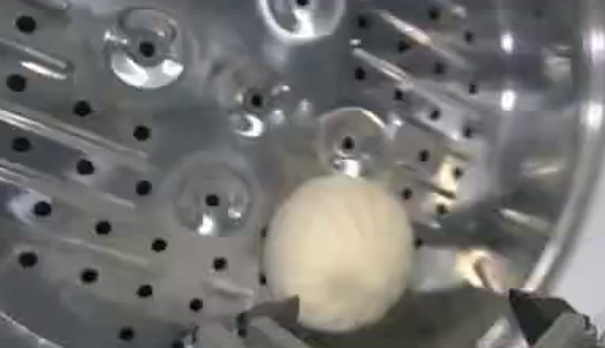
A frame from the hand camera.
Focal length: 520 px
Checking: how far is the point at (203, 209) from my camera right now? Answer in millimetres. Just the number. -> 251
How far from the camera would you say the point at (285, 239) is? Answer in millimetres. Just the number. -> 238
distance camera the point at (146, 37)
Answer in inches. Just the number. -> 9.2
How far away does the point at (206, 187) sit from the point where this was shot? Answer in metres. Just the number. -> 0.250
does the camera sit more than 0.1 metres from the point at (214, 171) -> yep
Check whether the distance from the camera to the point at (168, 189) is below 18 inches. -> yep
